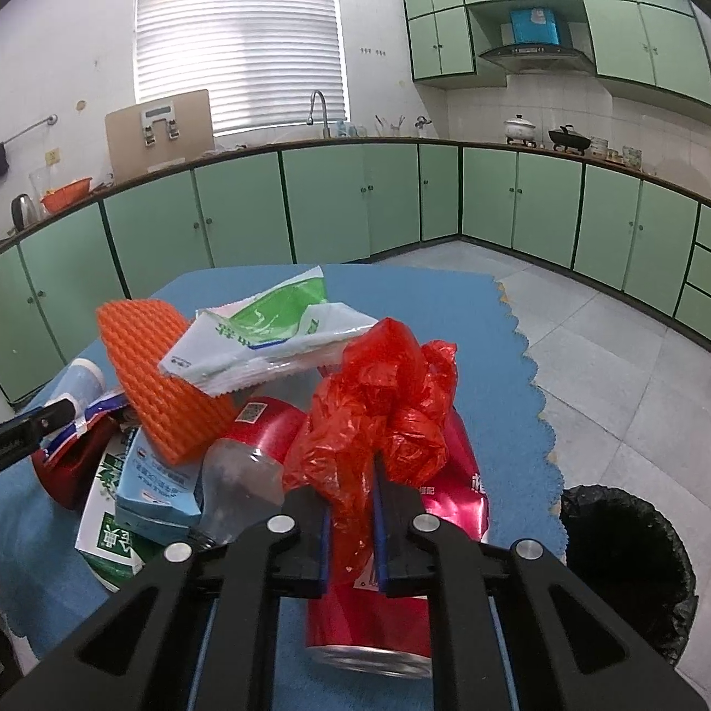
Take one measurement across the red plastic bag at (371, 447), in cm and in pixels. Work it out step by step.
Actual size ≈ 5.0 cm
Opposite edges: (311, 405), (422, 483)
Size in pixels = sqrt((422 - 311)^2 + (483 - 405)^2) = 136 px
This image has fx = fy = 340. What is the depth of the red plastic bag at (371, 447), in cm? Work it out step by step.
Depth = focal length * actual size / size in pixels = 340 * 5.0 / 136 = 12.5 cm
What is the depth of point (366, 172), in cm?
163.5
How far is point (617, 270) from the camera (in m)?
1.406
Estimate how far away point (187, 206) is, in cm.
123.1
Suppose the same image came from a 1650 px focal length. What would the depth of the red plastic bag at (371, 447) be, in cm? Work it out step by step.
Depth = focal length * actual size / size in pixels = 1650 * 5.0 / 136 = 60.7 cm
